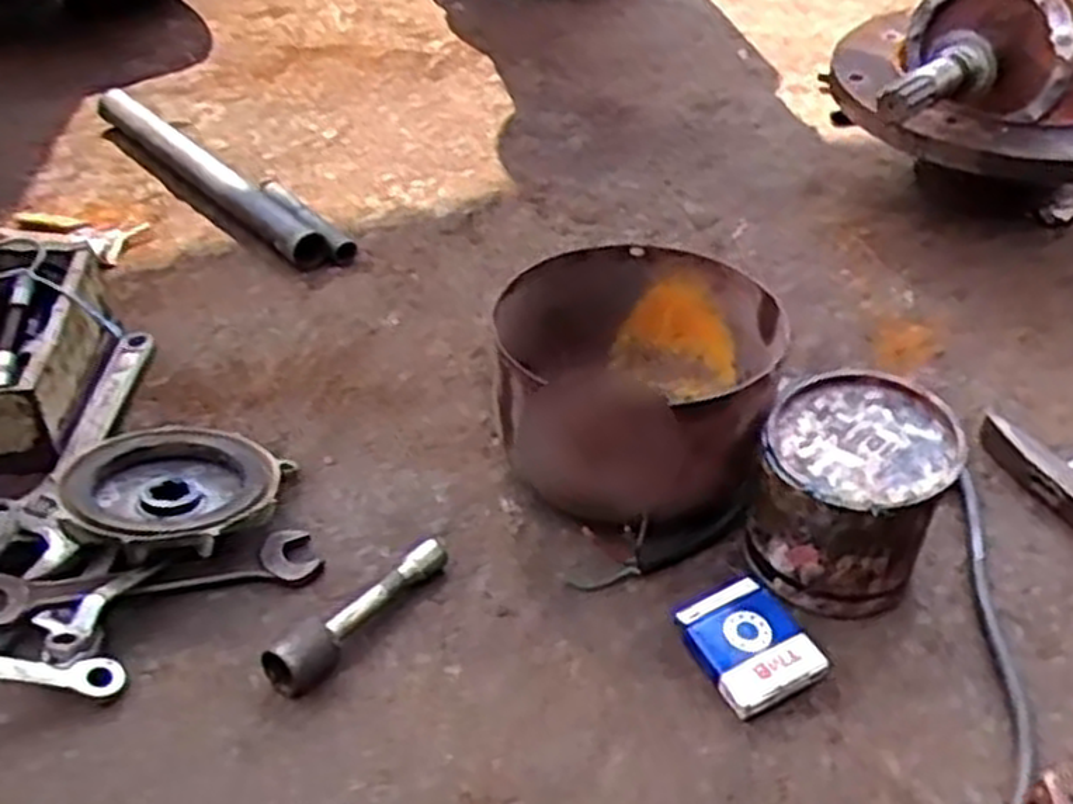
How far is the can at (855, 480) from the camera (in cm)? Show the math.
Opposite edges: (852, 369), (852, 619)
Actual span across the view ≈ 17.0 cm
Span in pixels = 619 − 369 = 250 px
Focal length ≈ 1080 px
Distance from the camera = focal length × actual span ÷ span in pixels = 1080 × 17.0 ÷ 250 = 73.4 cm
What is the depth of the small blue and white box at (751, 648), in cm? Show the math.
Opposite edges: (712, 591), (789, 697)
Actual span across the view ≈ 8.3 cm
Span in pixels = √((789 − 712)² + (697 − 591)²) = 131 px
Distance from the camera = focal length × actual span ÷ span in pixels = 1080 × 8.3 ÷ 131 = 68.4 cm
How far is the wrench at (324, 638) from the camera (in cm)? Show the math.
Opposite edges: (271, 683), (443, 545)
Actual span across the view ≈ 14.3 cm
Span in pixels = √((443 − 271)² + (683 − 545)²) = 221 px
Distance from the camera = focal length × actual span ÷ span in pixels = 1080 × 14.3 ÷ 221 = 69.9 cm
